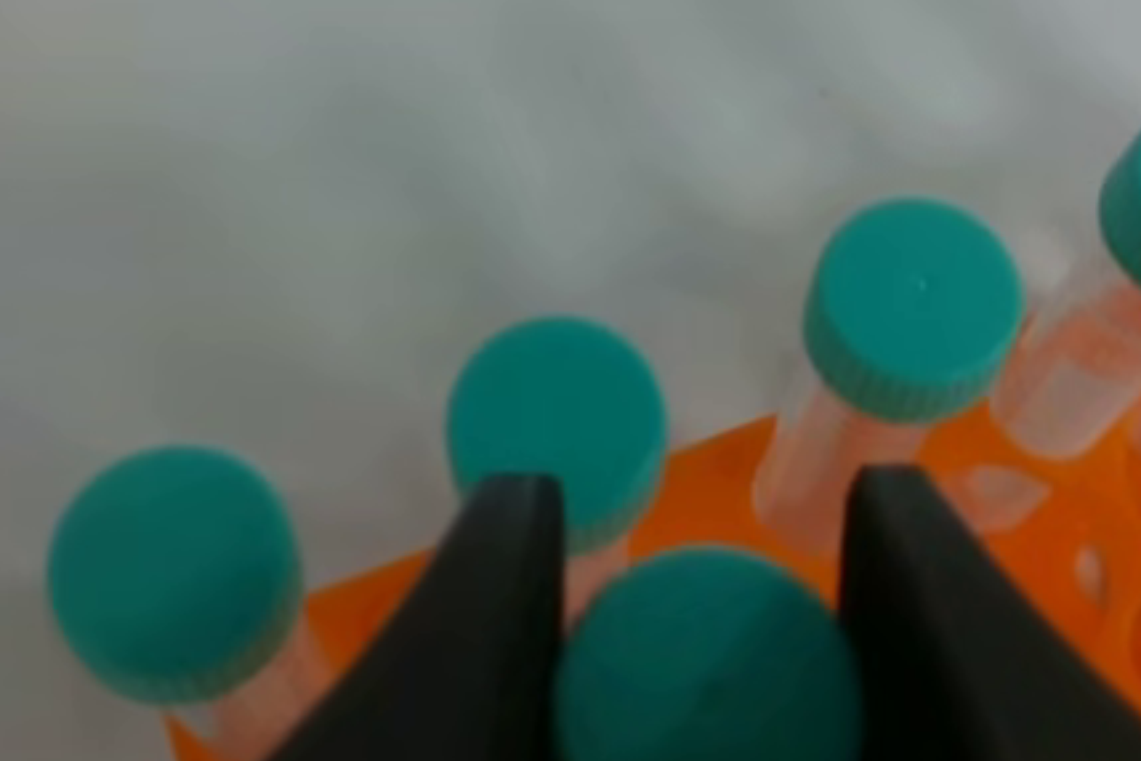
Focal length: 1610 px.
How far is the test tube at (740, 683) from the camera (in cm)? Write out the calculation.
Real size ≈ 1.9 cm
Endpoints: (554, 683), (855, 683)
Size in pixels = 855 − 554 = 301 px
Depth = focal length × real size / size in pixels = 1610 × 1.9 / 301 = 10.2 cm
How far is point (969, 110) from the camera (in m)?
0.34
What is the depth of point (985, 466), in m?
0.24
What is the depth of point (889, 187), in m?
0.33
